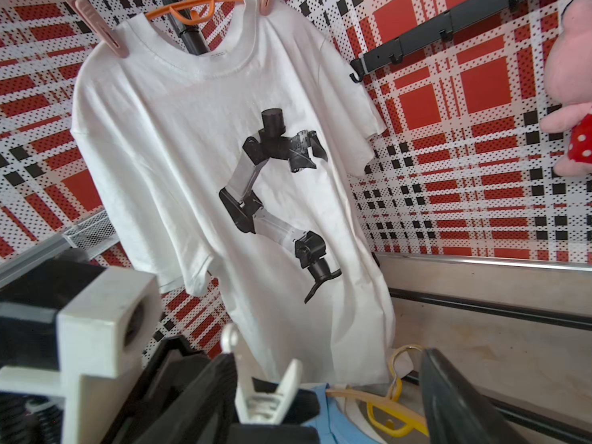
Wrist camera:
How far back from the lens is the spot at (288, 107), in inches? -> 17.8 inches.
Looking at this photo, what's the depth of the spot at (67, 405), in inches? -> 4.4 inches.
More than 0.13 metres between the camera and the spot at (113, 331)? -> No.
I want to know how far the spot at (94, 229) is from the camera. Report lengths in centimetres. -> 59.8 centimetres.
